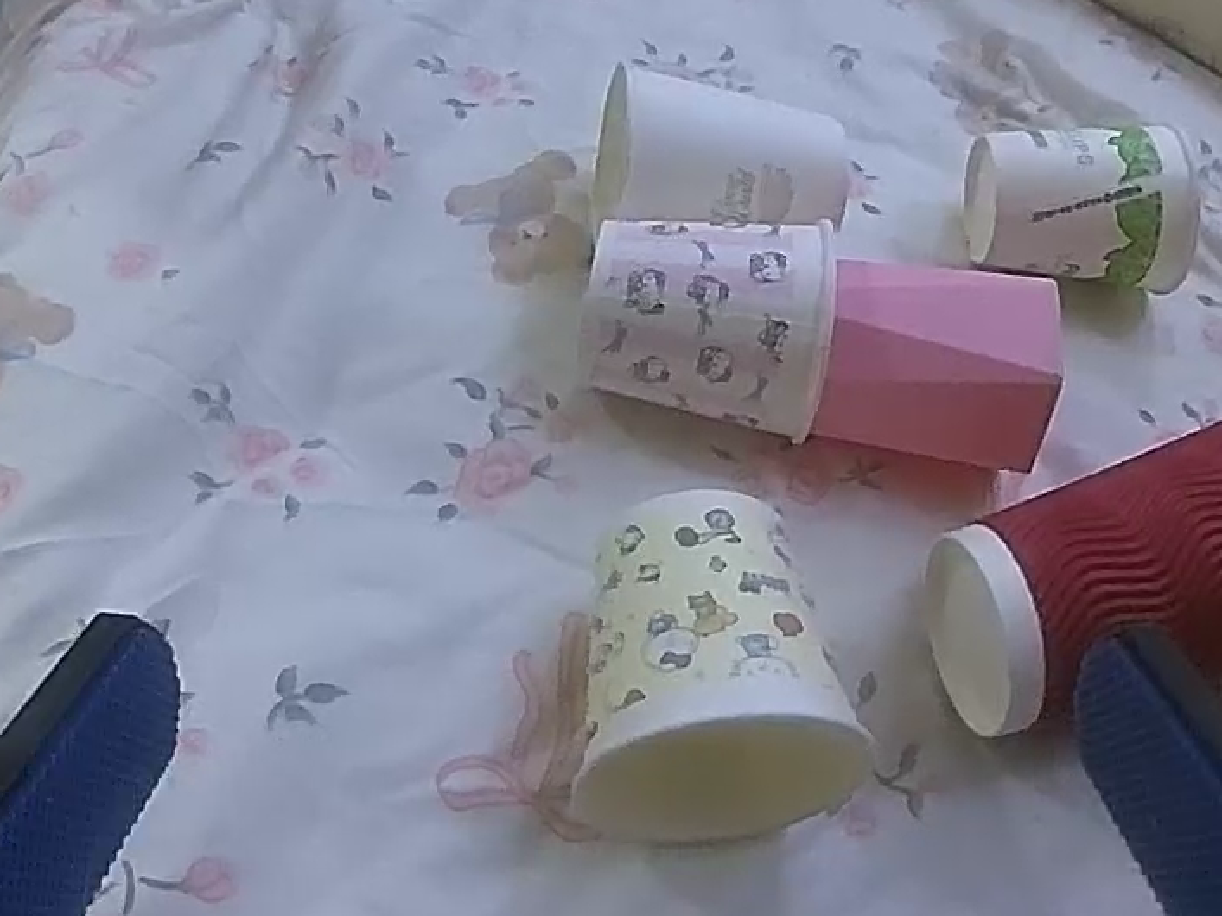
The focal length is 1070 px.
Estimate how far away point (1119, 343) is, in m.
0.394
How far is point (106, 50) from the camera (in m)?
0.426
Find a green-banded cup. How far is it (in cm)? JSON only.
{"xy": [1088, 211], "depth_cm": 37.6}
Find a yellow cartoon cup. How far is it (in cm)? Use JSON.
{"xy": [712, 664], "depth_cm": 22.3}
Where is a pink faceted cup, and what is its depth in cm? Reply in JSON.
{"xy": [939, 368], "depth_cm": 30.9}
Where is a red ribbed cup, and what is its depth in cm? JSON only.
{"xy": [1184, 560], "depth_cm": 25.0}
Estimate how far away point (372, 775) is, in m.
0.253
